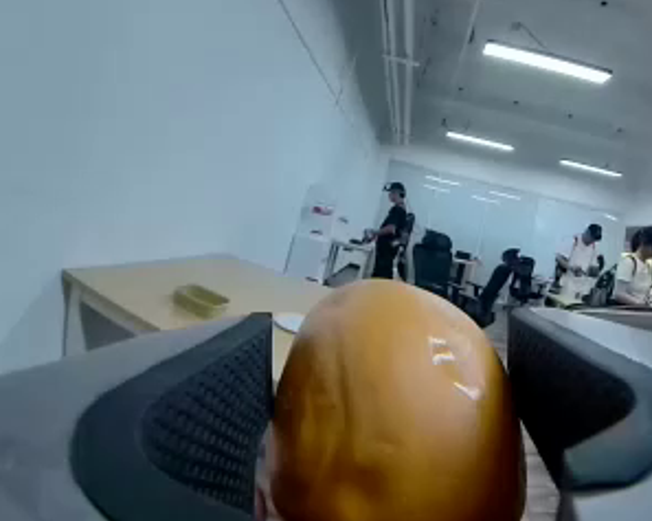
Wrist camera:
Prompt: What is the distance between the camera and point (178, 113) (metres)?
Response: About 1.08 m from the camera.

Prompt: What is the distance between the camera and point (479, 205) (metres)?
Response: About 4.63 m from the camera.

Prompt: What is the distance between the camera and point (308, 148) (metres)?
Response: About 2.44 m from the camera.

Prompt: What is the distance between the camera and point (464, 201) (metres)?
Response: About 4.68 m from the camera.

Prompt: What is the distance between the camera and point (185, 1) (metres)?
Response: About 0.84 m from the camera.

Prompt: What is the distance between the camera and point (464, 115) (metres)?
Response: About 4.54 m from the camera.

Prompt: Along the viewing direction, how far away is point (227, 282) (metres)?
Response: Roughly 1.32 m from the viewpoint.

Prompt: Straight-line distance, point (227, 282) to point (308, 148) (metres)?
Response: Straight line: 1.47 m.

